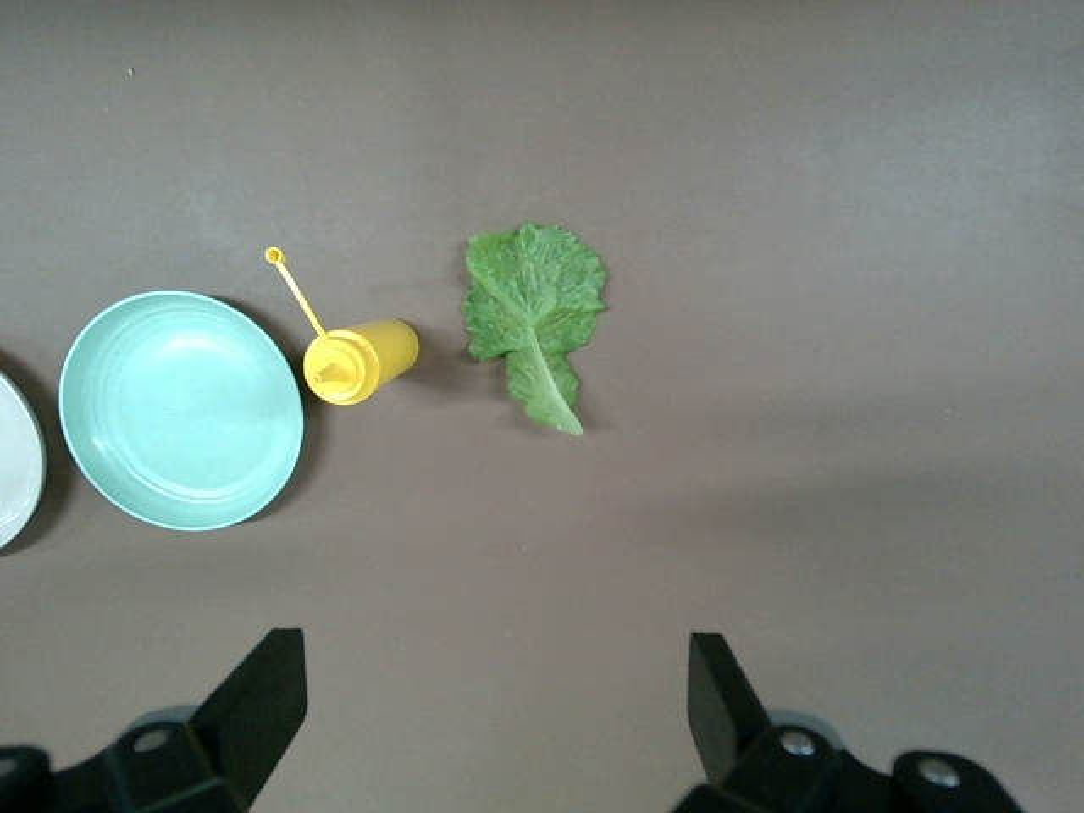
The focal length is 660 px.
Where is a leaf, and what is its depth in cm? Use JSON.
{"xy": [532, 305], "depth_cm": 51.8}
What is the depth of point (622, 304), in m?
0.54
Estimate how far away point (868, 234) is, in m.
0.53
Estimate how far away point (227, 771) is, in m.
0.11
